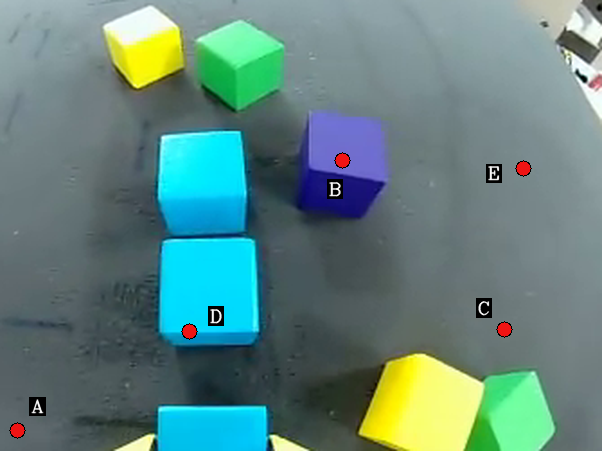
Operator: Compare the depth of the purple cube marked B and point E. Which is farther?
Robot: point E
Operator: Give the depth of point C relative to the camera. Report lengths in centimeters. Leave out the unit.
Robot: 15.8
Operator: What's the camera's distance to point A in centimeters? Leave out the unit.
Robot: 10.0
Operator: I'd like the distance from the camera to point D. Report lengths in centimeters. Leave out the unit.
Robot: 10.5
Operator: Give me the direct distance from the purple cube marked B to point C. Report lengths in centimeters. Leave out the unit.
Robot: 10.9
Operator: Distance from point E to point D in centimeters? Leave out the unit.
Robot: 21.6
